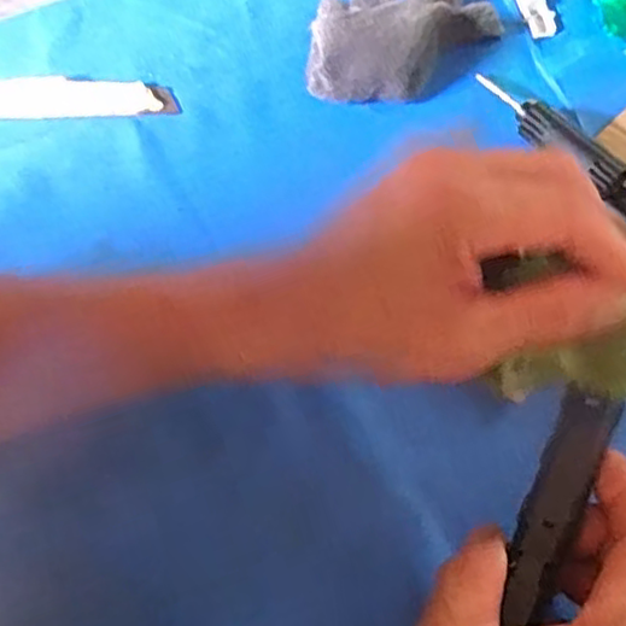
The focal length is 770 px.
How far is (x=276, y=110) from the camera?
0.420 meters

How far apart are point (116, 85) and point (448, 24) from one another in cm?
18.2

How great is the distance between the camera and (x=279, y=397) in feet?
1.123

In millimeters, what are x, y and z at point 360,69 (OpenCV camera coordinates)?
(25, -125, 390)

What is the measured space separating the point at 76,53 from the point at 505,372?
311 millimetres

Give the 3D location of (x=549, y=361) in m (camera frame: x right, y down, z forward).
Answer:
(0.085, 0.017, 0.270)

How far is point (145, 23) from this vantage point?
1.460ft

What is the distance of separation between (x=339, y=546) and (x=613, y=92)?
27.6 cm

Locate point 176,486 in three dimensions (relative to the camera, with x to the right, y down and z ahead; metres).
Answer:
(-0.057, 0.074, 0.336)

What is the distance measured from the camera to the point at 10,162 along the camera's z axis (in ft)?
1.356

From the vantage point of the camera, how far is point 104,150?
41.5cm

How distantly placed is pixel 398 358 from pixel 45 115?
26.0 centimetres

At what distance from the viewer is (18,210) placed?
1.319ft

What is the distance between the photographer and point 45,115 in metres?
0.423

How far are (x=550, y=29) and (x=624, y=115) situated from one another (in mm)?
68

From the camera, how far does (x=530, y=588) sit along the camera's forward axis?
0.274 meters

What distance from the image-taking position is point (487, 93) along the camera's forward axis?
400mm
